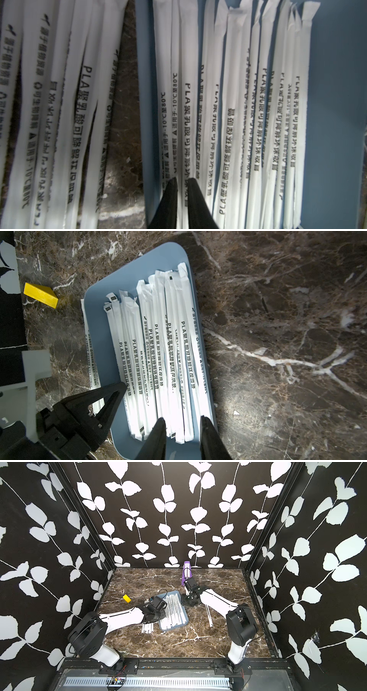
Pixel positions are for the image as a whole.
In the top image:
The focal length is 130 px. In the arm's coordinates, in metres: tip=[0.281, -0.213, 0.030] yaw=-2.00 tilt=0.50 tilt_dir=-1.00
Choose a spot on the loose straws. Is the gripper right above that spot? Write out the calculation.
Loose straws: at (59, 99)
Where the gripper would land: (178, 180)
Error right in the image ≈ -0.079 m
Error up in the image ≈ 0.059 m
Image right, in the arm's axes = (cos(yaw), sin(yaw)) = (cos(-2.00), sin(-2.00)) = (-0.416, -0.909)
Image up, in the arm's axes = (-sin(yaw), cos(yaw)) = (0.909, -0.416)
Move = error right · image right + error up · image up = -0.079 · (-0.416, -0.909) + 0.059 · (0.909, -0.416) = (0.086, 0.047) m
New position = tip + move = (0.281, -0.213) + (0.086, 0.047) = (0.367, -0.166) m
Distance to move = √(0.086² + 0.047²) = 0.098 m
Lined up (within 0.02 m)? 0.098 ≥ 0.02, so no
